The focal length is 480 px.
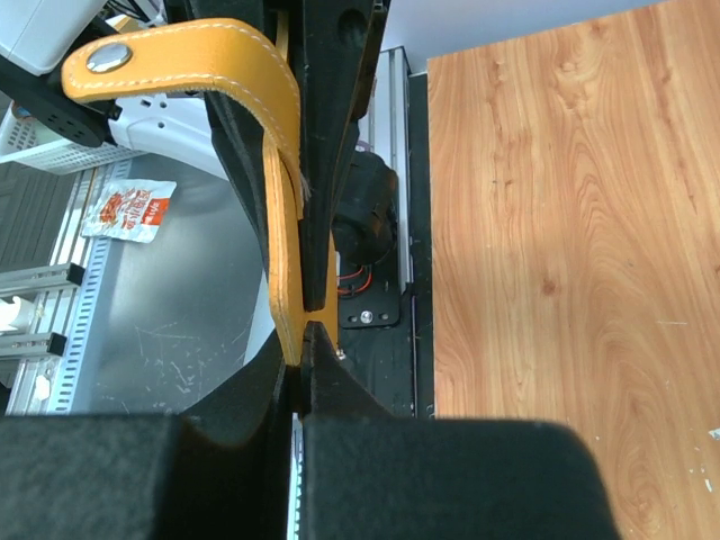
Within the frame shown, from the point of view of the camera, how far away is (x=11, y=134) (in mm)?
773

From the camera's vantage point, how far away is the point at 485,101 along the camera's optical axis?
607 mm

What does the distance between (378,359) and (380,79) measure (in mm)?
396

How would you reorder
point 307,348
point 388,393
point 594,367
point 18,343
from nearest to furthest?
point 307,348 → point 594,367 → point 388,393 → point 18,343

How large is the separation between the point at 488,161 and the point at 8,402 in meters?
0.79

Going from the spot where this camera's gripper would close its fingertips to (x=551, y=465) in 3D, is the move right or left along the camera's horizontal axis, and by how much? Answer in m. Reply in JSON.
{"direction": "right", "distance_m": 0.030}

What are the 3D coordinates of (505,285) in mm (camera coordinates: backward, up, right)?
(-509, -16, 148)

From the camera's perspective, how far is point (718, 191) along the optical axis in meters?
0.48

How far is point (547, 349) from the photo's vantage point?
0.47 meters

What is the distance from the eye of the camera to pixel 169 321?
0.62m

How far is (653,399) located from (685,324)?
0.07 metres

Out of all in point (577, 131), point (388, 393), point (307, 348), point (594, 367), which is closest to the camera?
point (307, 348)

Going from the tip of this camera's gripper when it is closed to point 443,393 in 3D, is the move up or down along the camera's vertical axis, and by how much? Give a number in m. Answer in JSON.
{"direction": "down", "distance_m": 0.103}

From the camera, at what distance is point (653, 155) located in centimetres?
51.5

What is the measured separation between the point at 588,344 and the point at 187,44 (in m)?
0.46

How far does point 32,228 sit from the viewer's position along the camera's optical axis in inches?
83.48

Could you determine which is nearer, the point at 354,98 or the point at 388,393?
the point at 354,98

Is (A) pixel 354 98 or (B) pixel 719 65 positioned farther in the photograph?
(B) pixel 719 65

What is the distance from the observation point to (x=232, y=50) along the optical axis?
0.10 m

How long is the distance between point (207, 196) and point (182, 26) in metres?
0.63

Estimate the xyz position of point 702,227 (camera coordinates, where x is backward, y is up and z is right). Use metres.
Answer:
(-0.473, 0.039, 0.318)

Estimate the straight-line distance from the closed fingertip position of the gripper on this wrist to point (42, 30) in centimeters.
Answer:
29.9

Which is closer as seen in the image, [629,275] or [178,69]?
[178,69]

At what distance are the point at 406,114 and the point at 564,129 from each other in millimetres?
195

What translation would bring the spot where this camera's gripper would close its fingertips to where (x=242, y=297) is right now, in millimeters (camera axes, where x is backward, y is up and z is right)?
(-454, -16, -132)

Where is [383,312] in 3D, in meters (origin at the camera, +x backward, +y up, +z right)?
(-0.530, -0.046, 0.024)

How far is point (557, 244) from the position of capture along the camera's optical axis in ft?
1.67
